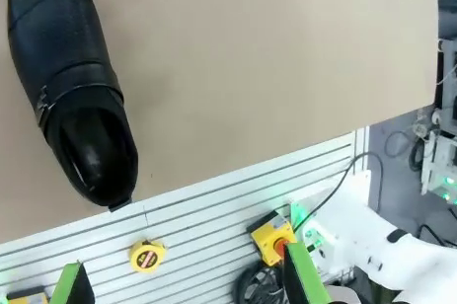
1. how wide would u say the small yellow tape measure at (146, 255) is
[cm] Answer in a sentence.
For the small yellow tape measure at (146, 255), the width is 6.2 centimeters.
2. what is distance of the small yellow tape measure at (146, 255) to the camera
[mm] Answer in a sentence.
Relative to the camera, the small yellow tape measure at (146, 255) sits at a depth of 631 millimeters.
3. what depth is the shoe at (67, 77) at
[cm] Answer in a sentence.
Along the camera's viewing axis, the shoe at (67, 77) is 28.5 centimeters out.
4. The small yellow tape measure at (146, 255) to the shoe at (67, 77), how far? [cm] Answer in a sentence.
The estimated distance from the shoe at (67, 77) to the small yellow tape measure at (146, 255) is 42.2 centimeters.
